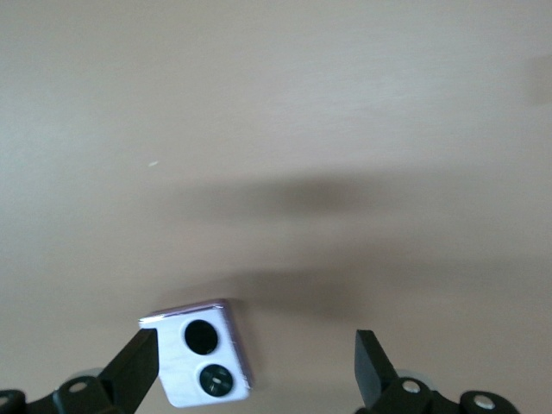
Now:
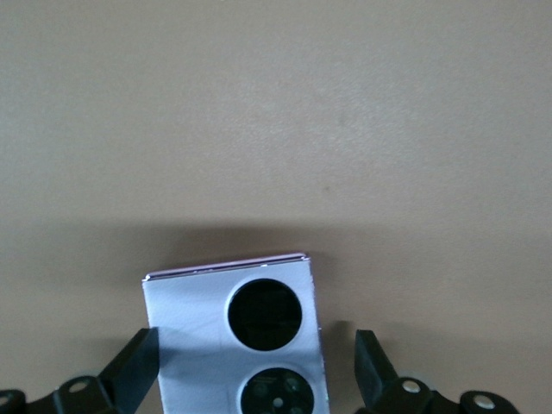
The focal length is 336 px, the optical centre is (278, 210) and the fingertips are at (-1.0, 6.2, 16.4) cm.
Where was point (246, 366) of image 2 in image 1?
[196, 362]
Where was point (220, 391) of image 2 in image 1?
[187, 375]
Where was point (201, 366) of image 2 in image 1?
[175, 363]
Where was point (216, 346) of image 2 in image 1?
[180, 353]
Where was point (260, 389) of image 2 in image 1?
[206, 374]
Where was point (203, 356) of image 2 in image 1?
[174, 359]
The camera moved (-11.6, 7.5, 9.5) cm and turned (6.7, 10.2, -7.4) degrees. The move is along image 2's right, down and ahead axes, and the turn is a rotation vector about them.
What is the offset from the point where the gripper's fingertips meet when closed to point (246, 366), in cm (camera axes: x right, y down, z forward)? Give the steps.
In image 1: (196, 362)
Lens distortion: small
With the camera's turn undone = (196, 362) rotated by (-6.7, -10.2, 7.4) degrees = (96, 407)
Shift in x = 96 - 246 = -150 px
Pixels from centre = 96 - 278 = -182 px
Depth = (focal length * move right - pixels from centre * move ahead) / shift = (336 * (-11.6) - (-182) * 9.5) / (-150) = (-3897.6 - (-1729)) / (-150) = -2168.6 / (-150) = 14.5 cm
Right of the camera = (x - centre x) * depth / focal length = (246 - 278) * 14.5 / 336 = -1.4 cm
Down from the camera = (y - centre y) * depth / focal length = (366 - 210) * 14.5 / 336 = 6.7 cm
Offset = (right, down, depth) - fingertips = (-1.4, 6.7, 14.5) - (-1.0, 6.2, 16.4) = (-0.4, 0.5, -1.9) cm
Between the fingers? yes
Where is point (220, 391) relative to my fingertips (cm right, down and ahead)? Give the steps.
In image 1: (187, 375)
Lens distortion: small
With the camera's turn undone = (187, 375) rotated by (-6.7, -10.2, 7.4) degrees = (83, 423)
Shift in x = 83 - 220 = -137 px
Pixels from centre = 83 - 278 = -195 px
Depth = (focal length * move right - pixels from centre * move ahead) / shift = (336 * (-11.6) - (-195) * 9.5) / (-137) = (-3897.6 - (-1852.5)) / (-137) = -2045.1 / (-137) = 14.9 cm
Right of the camera = (x - centre x) * depth / focal length = (220 - 278) * 14.9 / 336 = -2.6 cm
Down from the camera = (y - centre y) * depth / focal length = (391 - 210) * 14.9 / 336 = 8.0 cm
Offset = (right, down, depth) - fingertips = (-2.6, 8.0, 14.9) - (-1.0, 6.2, 16.4) = (-1.6, 1.8, -1.5) cm
Between the fingers? maybe
